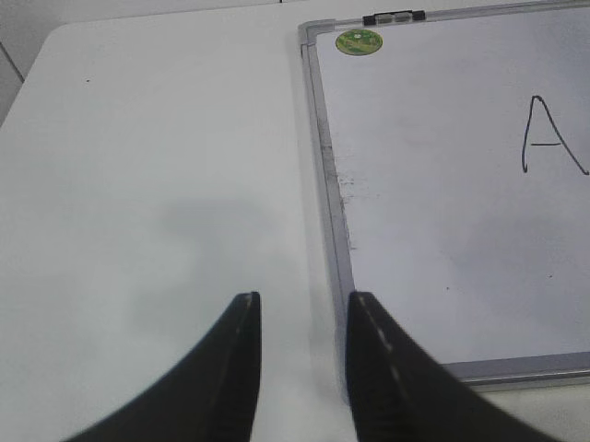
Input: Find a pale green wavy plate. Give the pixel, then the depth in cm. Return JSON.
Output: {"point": null, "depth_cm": null}
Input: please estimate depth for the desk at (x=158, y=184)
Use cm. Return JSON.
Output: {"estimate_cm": 42.7}
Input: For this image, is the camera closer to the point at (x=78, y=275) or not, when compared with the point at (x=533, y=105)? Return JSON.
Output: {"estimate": true}
